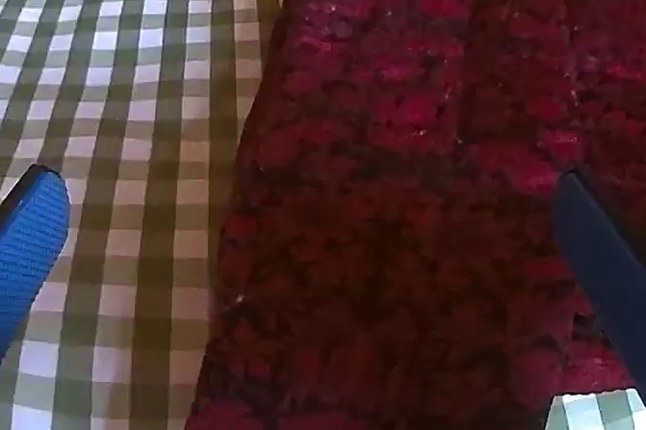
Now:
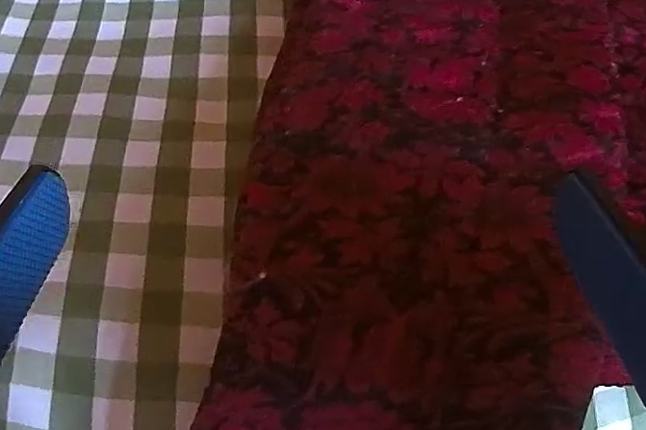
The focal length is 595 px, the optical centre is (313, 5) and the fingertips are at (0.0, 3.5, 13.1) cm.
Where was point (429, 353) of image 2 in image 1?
[393, 366]
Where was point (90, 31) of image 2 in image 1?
[78, 77]
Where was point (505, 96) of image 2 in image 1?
[466, 128]
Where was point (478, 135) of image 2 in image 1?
[438, 165]
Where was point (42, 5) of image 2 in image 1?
[33, 53]
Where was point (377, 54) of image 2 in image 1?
[346, 92]
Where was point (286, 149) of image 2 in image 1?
[261, 183]
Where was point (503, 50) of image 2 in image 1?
[465, 84]
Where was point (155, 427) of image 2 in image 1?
out of view
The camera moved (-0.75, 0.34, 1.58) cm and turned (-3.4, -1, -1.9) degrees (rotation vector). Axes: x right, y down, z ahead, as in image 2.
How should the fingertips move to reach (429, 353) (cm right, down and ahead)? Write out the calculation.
In image 1: (393, 366)
Lens distortion: too large to triangulate
Depth ≈ 12.6 cm
Right of the camera ≈ 2.9 cm
Down from the camera ≈ 8.6 cm
Offset = (right, down, depth) − fingertips = (2.9, 8.6, 12.6) − (0.0, 3.5, 13.1) = (2.9, 5.1, -0.5) cm
Between the fingers? no
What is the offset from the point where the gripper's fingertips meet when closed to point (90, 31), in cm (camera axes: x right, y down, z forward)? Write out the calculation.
In image 1: (78, 77)
Lens distortion: too large to triangulate
Depth ≈ 28.7 cm
Right of the camera ≈ -11.4 cm
Down from the camera ≈ 1.3 cm
Offset = (right, down, depth) − fingertips = (-11.4, 1.3, 28.7) − (0.0, 3.5, 13.1) = (-11.4, -2.2, 15.6) cm
Between the fingers? no
